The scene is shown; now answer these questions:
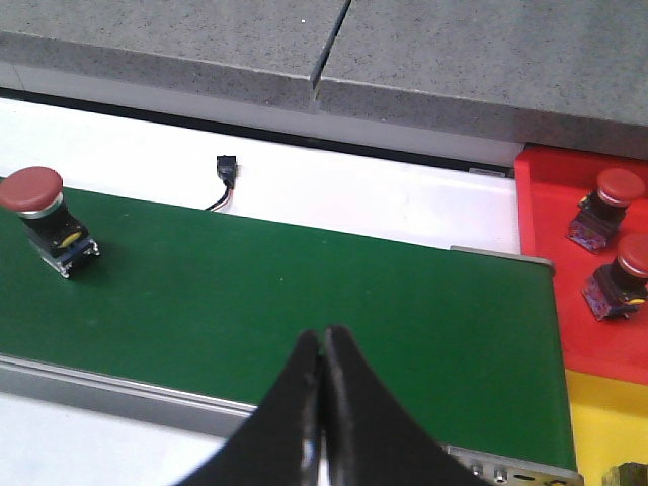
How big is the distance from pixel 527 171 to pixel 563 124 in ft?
0.181

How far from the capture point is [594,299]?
0.421 metres

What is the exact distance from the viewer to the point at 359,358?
96mm

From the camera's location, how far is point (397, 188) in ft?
1.710

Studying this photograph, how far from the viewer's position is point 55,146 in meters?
0.556

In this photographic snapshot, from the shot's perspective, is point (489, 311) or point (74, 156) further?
point (74, 156)

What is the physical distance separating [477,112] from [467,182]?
81 millimetres

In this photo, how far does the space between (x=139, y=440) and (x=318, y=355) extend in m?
0.310

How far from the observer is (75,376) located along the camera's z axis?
31.6cm

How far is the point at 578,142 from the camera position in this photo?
1.561 feet

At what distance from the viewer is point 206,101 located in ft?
1.815

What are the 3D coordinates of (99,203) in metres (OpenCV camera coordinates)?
(-0.179, -0.023, 0.406)

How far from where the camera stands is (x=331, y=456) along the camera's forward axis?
9.0 cm

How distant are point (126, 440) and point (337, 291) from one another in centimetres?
18.1

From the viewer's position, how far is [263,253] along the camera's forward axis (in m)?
0.377

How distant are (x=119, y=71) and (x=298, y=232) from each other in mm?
296

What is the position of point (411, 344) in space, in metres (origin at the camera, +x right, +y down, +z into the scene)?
(0.060, 0.075, 0.331)

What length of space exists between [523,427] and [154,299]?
0.823 feet

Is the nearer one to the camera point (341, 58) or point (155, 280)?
point (155, 280)

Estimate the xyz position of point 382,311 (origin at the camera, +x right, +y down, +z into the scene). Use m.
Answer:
(0.043, 0.056, 0.347)

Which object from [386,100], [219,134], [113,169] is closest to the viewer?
[386,100]

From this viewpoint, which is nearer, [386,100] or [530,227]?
[530,227]

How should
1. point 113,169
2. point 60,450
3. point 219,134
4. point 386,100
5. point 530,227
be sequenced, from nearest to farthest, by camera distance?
point 60,450, point 530,227, point 386,100, point 113,169, point 219,134
